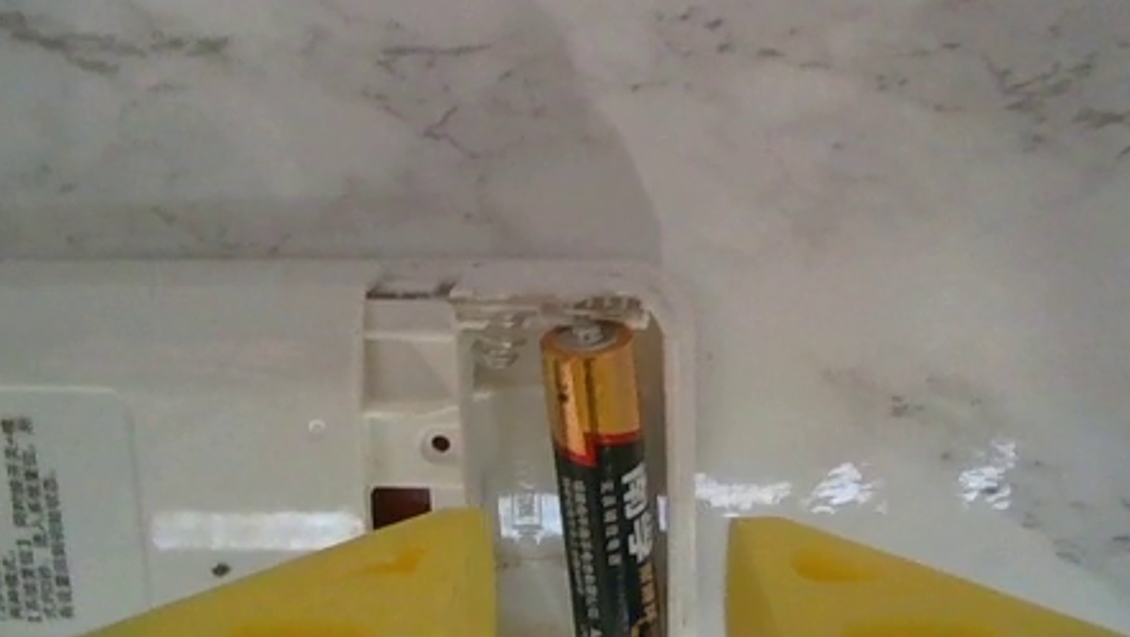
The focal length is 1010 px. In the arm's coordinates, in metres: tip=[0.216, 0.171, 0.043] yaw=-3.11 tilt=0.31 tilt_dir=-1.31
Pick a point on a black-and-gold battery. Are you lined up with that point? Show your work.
Black-and-gold battery: pixel (609, 510)
Where the gripper would land: (624, 484)
Error right in the picture ≈ -0.001 m
Error up in the picture ≈ -0.004 m
Picture right, in the arm's axes = (cos(yaw), sin(yaw)) = (cos(-3.11), sin(-3.11)) = (-1.000, -0.032)
Picture up, in the arm's axes = (-sin(yaw), cos(yaw)) = (0.032, -1.000)
Move = error right × picture right + error up × picture up = -0.001 × (-1.000, -0.032) + (-0.004) × (0.032, -1.000) = (0.001, 0.004) m
New position = tip + move = (0.216, 0.171) + (0.001, 0.004) = (0.217, 0.175) m
Length of the move = √(0.001² + 0.004²) = 0.004 m
Lined up (within 0.02 m)? 0.004 < 0.02, so yes
